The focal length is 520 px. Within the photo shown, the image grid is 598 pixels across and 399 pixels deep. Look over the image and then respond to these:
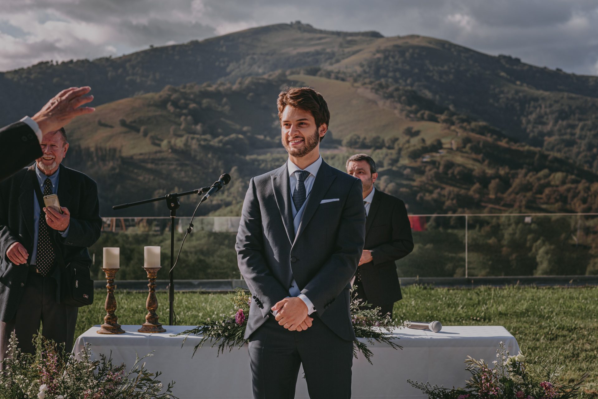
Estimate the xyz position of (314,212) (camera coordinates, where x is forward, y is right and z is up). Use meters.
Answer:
(2.29, 0.07, -0.06)

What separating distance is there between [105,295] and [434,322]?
7596 mm

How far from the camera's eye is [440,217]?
1045cm

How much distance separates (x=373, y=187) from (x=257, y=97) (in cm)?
3833

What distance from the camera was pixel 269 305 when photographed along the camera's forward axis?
2.20 metres

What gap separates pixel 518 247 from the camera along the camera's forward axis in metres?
11.2

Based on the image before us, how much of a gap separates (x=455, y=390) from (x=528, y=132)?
146 ft

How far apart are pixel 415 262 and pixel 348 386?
341 inches

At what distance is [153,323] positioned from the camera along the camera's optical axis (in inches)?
123

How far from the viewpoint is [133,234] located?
11.6 metres

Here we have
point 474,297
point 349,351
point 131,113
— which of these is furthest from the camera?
point 131,113

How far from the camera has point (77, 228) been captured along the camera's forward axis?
3033 millimetres

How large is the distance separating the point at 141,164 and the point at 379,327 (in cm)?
3266

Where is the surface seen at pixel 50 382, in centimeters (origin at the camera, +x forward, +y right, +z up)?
(256, -121, -89)

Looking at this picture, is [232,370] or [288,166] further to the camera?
[232,370]

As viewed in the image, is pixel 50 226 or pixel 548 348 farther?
pixel 548 348

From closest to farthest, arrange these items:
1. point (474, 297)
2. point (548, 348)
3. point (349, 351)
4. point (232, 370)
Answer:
point (349, 351)
point (232, 370)
point (548, 348)
point (474, 297)

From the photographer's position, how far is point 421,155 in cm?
3412

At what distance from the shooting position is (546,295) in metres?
8.69

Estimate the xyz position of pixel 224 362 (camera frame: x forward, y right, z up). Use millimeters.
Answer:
(2877, -408, -892)

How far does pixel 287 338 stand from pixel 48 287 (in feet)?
5.28

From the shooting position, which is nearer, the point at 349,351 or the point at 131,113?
the point at 349,351

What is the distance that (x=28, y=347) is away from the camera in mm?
2969
